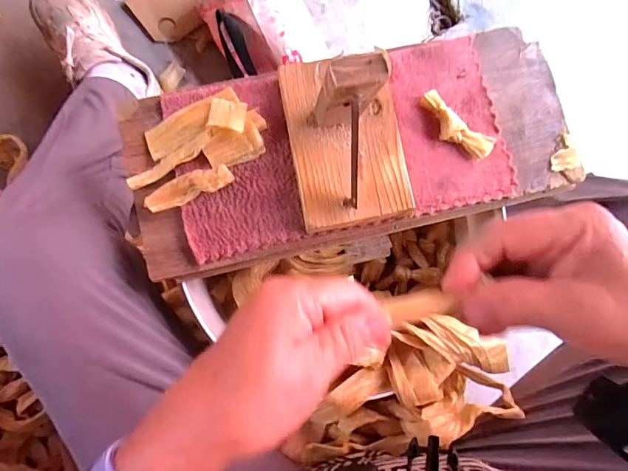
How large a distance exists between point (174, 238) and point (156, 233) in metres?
0.016

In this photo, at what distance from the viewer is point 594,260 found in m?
0.197

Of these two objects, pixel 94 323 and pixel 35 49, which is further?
pixel 35 49

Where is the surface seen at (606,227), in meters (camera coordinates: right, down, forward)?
(0.139, -0.004, 0.200)

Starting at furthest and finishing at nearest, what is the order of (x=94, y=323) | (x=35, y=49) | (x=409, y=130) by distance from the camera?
(x=35, y=49)
(x=409, y=130)
(x=94, y=323)

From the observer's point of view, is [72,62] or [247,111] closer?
[247,111]

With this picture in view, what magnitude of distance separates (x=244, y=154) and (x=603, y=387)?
0.965 feet

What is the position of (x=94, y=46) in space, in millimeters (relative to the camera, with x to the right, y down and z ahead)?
(-294, -254, 564)

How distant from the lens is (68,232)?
0.339 metres

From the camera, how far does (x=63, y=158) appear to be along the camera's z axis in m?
0.430

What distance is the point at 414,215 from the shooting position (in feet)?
1.182

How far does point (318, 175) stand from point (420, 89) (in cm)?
12.3

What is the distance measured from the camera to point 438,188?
0.362 meters

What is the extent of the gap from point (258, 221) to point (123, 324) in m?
0.137

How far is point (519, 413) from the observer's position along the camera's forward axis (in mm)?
365

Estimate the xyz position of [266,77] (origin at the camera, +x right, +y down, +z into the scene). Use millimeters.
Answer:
(-41, -137, 366)

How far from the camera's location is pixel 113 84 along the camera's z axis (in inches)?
21.54

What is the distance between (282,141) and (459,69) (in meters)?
0.171

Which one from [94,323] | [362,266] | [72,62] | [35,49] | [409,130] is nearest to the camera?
[94,323]

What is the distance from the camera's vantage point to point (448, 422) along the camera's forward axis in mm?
363

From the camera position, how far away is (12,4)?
0.683m

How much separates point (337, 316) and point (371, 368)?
0.601 feet
